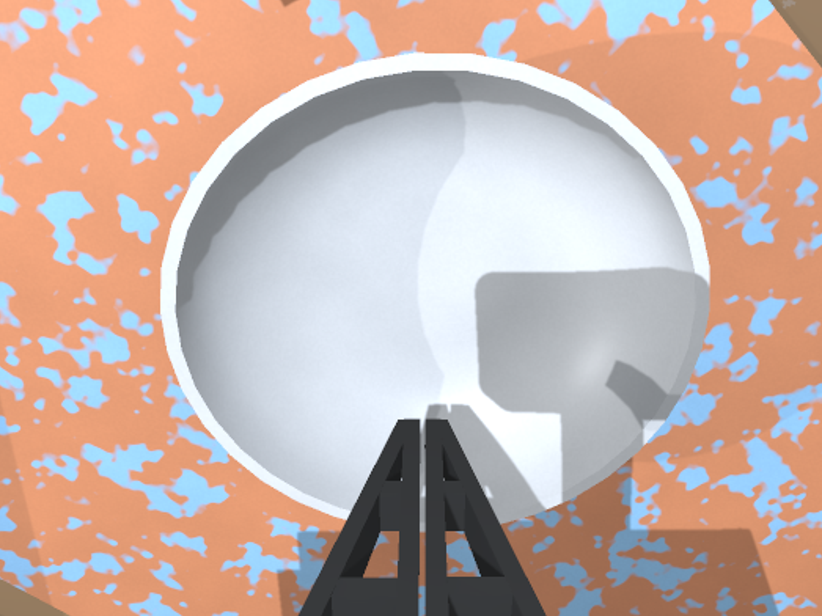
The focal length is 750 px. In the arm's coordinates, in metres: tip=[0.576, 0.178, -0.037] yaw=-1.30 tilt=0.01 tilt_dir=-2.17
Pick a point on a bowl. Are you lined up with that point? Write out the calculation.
Bowl: pixel (436, 282)
Where the gripper would land: (421, 332)
Gap right in the image ≈ 0.003 m
Gap up in the image ≈ 0.015 m
Image right, in the arm's axes = (cos(yaw), sin(yaw)) = (cos(-1.30), sin(-1.30)) = (0.267, -0.964)
Image up, in the arm's axes = (-sin(yaw), cos(yaw)) = (0.964, 0.267)
Move = gap right * image right + gap up * image up = 0.003 * (0.267, -0.964) + 0.015 * (0.964, 0.267) = (0.015, 0.001) m
Goal = tip + move = (0.576, 0.178) + (0.015, 0.001) = (0.591, 0.179) m
Distance to move = sqrt(0.015^2 + 0.001^2) = 0.015 m
Lined up (within 0.02 m)? 0.015 < 0.02, so yes
